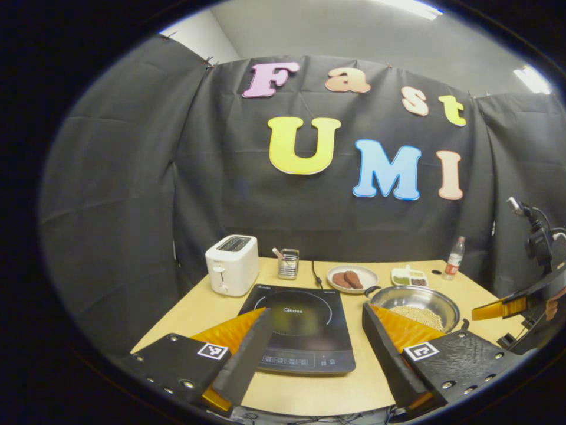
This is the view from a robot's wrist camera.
- Judging by depth only, is the pot at pixel <413, 298> nearer to the viewer than point <225, 189>?
- Yes.
- I'd like the distance from the camera to the cooktop at pixel <301, 319>. A rough figure will do.
- 0.42m.
- Give the depth of point <335, 349> relative to the camera. A rough figure will do.
- 0.30m.
- For this image, determine the depth of point <224, 192>. A rough figure will do.
- 0.95m.
- Looking at this photo, is point <234, 217> or point <318, 340> farther from where the picture was taken?
- Point <234, 217>.
- Does the camera see point <420, 338> at a greater distance than point <337, 93>?
- No.
- I'm wondering how far the pot at pixel <413, 298> is from the cooktop at pixel <301, 319>. A rough figure will do.
- 0.41m.
- Could you tell me how far apart point <335, 349> and point <225, 189> really are? A rough figure will do.
- 0.89m.
